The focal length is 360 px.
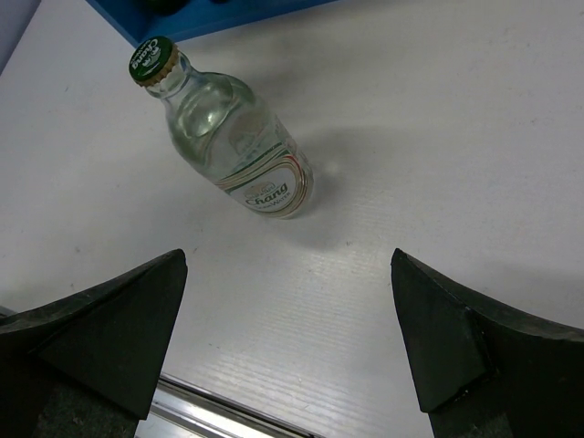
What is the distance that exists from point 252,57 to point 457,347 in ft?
1.256

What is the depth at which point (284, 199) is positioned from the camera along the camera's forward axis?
0.808ft

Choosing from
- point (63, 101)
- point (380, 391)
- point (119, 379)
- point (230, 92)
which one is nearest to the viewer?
point (119, 379)

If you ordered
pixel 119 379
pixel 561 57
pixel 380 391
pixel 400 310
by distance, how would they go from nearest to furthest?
pixel 119 379
pixel 400 310
pixel 380 391
pixel 561 57

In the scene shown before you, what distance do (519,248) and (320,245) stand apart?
0.138 metres

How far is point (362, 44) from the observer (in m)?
0.340

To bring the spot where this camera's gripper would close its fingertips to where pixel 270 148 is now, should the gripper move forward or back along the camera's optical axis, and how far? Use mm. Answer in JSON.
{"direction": "forward", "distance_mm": 57}

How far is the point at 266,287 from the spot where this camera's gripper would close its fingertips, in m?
0.149

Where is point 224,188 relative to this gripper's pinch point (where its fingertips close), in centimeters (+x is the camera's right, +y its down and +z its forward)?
(-4.1, -3.6, 7.4)

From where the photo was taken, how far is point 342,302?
26.4cm

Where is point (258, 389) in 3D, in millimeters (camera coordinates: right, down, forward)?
(-30, 128, 265)

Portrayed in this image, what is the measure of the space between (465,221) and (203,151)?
0.597ft

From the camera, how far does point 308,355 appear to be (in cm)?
26.0

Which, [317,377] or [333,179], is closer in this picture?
[317,377]

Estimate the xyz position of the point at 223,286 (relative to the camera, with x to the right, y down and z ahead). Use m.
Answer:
(-0.066, 0.059, 0.308)

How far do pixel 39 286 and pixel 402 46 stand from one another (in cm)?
45.8

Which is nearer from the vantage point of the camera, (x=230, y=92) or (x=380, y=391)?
(x=230, y=92)

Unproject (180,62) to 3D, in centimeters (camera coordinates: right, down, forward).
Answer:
(-5.4, -7.0, 16.1)

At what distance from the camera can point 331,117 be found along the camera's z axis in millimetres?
325

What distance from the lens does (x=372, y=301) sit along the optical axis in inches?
10.06

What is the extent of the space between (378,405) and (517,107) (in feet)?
0.768

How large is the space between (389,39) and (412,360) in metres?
0.303

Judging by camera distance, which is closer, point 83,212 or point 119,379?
point 119,379

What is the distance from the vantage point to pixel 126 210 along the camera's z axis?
0.388m

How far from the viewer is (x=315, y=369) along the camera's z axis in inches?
10.02

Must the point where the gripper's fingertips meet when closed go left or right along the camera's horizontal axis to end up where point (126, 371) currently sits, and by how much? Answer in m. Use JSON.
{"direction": "left", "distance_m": 0.044}

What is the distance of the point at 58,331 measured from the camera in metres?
0.073
